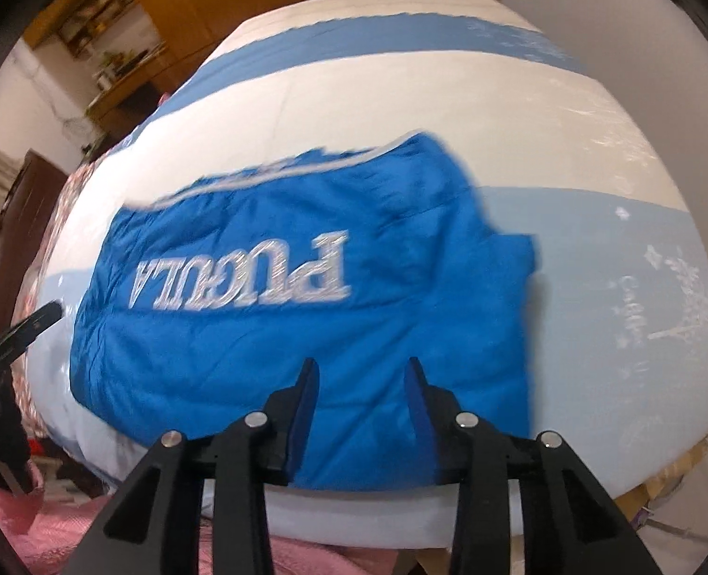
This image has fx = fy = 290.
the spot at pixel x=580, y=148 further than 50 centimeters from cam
No.

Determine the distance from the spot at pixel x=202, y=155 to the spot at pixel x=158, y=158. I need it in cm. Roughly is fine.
14 centimeters.

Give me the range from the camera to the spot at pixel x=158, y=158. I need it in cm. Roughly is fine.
41 centimeters.

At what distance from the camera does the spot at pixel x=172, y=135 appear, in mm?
435 millimeters.

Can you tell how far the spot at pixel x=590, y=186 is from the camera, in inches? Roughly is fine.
9 inches.

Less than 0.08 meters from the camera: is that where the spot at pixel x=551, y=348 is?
No.

